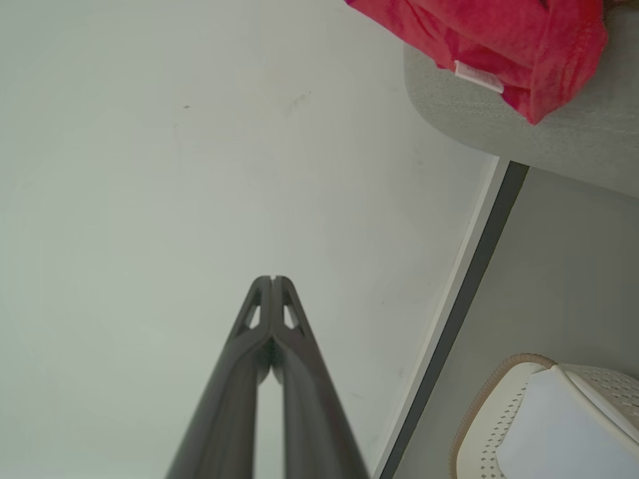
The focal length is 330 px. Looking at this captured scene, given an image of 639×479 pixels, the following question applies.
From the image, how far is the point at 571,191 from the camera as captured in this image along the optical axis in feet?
1.879

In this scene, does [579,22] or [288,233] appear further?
[288,233]

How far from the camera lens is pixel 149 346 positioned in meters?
0.632

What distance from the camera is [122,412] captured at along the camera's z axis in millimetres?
683

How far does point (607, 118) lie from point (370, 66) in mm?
401

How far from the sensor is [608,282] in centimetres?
49.7

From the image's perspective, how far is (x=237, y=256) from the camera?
596 mm

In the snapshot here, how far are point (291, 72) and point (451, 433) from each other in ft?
2.694

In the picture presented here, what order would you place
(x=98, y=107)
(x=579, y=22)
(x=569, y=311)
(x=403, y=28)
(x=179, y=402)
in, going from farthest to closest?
(x=179, y=402) → (x=569, y=311) → (x=98, y=107) → (x=403, y=28) → (x=579, y=22)

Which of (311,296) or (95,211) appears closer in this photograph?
(95,211)

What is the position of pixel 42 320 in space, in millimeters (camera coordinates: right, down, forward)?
(-559, 161, 569)

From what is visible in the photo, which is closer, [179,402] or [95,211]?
[95,211]

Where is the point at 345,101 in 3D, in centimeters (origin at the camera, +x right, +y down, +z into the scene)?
(3.9, -21.7, 53.8)

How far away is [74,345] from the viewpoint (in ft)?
1.972

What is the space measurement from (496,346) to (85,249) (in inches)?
32.24

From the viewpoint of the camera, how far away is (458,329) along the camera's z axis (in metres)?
0.747

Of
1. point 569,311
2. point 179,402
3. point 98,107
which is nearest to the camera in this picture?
point 98,107

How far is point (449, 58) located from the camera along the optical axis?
21.5 centimetres

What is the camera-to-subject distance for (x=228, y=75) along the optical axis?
0.491 meters

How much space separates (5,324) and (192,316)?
15.17 inches

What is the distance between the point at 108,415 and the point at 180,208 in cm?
55.9

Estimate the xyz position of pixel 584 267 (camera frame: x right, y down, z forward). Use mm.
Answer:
(403, 45, 535)

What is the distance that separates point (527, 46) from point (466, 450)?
54.3cm
